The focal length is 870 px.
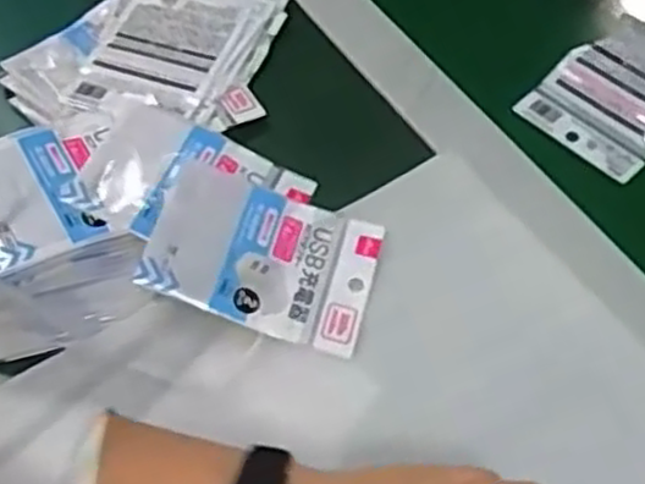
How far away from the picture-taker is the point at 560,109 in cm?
64.9

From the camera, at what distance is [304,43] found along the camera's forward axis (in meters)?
0.698

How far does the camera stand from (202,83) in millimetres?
628

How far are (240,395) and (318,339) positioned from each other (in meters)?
0.058

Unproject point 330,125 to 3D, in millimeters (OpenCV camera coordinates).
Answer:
(6, -96, 720)

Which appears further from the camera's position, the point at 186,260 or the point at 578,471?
the point at 186,260

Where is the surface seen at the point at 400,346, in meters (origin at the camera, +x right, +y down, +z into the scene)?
(0.046, 0.062, 0.523)

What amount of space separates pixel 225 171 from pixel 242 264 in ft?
0.234

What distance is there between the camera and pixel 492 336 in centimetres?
52.3

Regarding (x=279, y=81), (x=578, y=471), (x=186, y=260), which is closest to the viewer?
(x=578, y=471)

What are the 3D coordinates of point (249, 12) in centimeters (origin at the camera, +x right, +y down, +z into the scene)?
(-5.7, -17.8, 67.5)

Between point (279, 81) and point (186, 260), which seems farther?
point (279, 81)

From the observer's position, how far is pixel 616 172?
24.71 inches

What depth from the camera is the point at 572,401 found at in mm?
499

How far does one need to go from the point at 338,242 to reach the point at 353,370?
0.088 m

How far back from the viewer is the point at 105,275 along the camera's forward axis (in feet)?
1.753

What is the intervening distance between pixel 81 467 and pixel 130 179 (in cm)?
20.1

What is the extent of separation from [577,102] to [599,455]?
27.5 cm

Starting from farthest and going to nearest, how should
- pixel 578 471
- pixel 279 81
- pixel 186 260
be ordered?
pixel 279 81 > pixel 186 260 > pixel 578 471

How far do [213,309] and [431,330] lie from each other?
13.2 centimetres

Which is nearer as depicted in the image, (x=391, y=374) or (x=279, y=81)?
(x=391, y=374)

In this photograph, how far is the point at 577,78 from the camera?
0.656 meters

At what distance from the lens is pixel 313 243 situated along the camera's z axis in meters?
0.558
